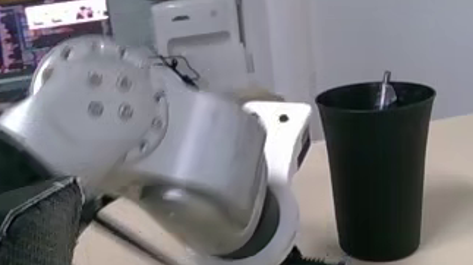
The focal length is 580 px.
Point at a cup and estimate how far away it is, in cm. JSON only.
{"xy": [377, 147], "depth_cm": 38.3}
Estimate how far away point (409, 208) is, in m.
0.409
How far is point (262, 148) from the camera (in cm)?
27.7
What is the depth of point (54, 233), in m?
0.089
